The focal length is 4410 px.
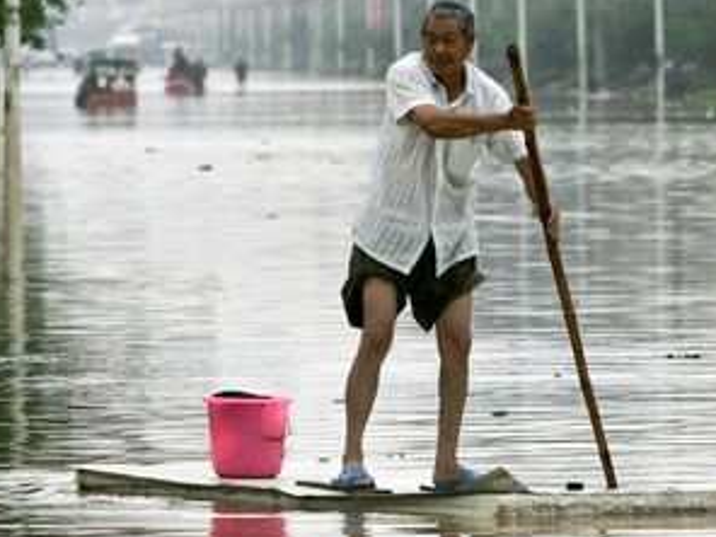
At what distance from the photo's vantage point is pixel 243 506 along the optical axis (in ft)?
50.3

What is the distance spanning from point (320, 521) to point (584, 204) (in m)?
29.7

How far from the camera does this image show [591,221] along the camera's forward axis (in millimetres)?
40268

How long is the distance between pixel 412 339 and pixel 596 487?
9.01 metres

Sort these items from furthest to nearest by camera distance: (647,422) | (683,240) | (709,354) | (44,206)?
(44,206) > (683,240) > (709,354) > (647,422)

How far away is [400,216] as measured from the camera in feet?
50.0

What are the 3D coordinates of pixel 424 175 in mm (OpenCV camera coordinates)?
(230, -322, 15262)

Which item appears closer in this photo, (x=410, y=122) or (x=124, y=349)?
(x=410, y=122)

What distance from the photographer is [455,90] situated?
15155 mm

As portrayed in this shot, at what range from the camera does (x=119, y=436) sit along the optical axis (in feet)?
61.1

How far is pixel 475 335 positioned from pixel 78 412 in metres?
5.55

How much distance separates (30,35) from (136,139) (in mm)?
21430

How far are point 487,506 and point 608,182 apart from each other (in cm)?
3633

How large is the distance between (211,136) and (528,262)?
46.7 metres

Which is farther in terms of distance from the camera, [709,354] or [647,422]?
[709,354]

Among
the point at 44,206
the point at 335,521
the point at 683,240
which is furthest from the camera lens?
the point at 44,206

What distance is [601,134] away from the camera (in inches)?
3054

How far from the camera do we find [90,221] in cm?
4211

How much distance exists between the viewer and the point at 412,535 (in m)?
14.4

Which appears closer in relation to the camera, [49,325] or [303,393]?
[303,393]

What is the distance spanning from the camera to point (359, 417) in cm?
1536

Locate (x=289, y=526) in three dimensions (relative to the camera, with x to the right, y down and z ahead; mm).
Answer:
(-230, 859, 14740)

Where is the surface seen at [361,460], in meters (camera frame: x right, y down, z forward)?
(0.01, 0.67, 15.30)
